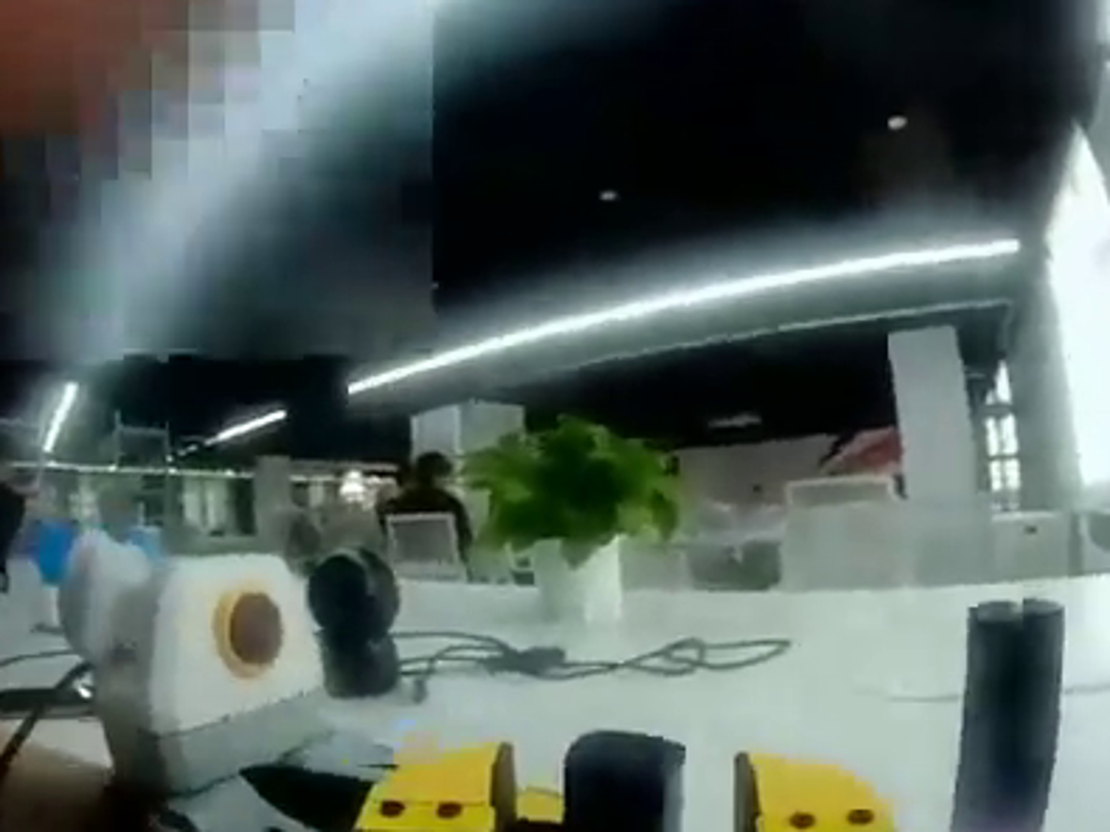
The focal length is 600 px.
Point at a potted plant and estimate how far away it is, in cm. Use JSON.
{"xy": [571, 490], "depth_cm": 87.5}
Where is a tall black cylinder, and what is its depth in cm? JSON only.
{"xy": [1001, 771], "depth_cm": 16.0}
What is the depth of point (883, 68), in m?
2.062
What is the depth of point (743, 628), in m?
0.797
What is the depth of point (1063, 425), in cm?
359.0
